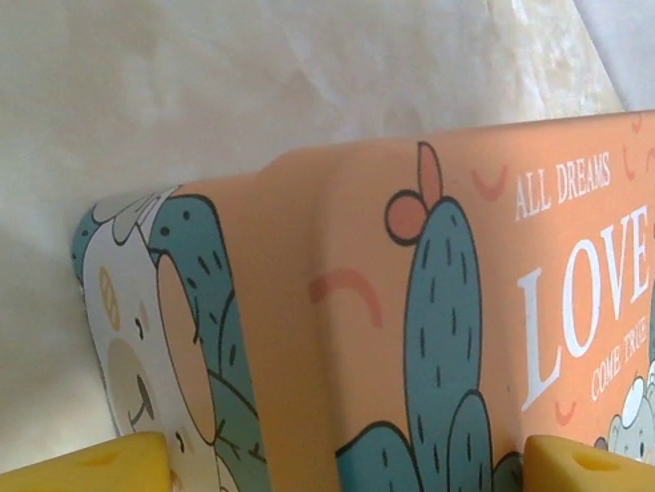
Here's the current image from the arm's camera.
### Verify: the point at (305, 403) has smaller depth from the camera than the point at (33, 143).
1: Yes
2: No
1: Yes

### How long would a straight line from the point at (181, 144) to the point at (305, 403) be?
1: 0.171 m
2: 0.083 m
2: 0.083 m

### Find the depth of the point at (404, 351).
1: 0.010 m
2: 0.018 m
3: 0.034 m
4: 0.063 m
4: 0.063 m

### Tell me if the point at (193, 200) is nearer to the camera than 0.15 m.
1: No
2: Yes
2: Yes

